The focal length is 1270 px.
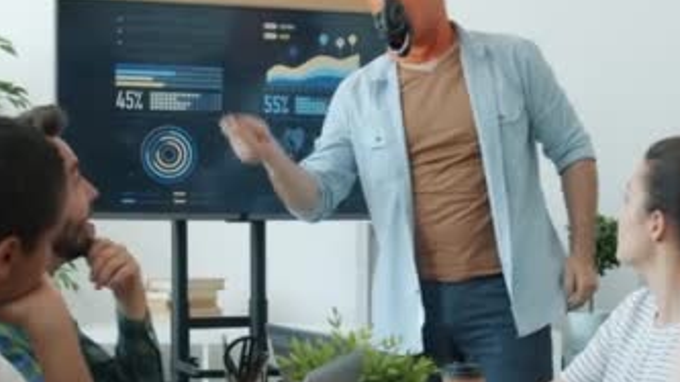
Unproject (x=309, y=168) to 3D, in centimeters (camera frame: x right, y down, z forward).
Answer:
(-7, -5, 291)

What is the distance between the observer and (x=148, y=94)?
135 inches

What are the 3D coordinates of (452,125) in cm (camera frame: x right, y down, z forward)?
(25, -15, 284)

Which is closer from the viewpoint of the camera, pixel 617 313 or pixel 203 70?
pixel 617 313

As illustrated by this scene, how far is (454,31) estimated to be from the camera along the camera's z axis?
9.64 feet

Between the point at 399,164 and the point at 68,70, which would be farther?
the point at 68,70

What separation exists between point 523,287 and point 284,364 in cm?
126

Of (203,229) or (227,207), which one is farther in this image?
(203,229)

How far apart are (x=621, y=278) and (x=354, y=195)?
2053 mm

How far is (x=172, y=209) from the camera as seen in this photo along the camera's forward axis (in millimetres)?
3471

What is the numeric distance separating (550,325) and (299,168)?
0.66 m

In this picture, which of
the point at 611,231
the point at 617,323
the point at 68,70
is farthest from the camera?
the point at 611,231

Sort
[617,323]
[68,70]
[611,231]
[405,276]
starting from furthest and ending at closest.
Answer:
1. [611,231]
2. [68,70]
3. [405,276]
4. [617,323]

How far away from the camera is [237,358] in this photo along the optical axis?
7.20ft

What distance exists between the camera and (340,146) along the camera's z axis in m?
2.98

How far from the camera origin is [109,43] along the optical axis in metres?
3.44

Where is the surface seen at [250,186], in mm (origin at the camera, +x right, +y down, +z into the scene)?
(-247, -11, 3507)

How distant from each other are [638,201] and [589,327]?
6.16ft

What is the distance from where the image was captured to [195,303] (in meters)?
4.82

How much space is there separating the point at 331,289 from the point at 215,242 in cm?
53

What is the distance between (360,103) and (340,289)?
8.45 feet

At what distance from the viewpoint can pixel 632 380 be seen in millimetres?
1984

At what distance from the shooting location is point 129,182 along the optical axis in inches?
135
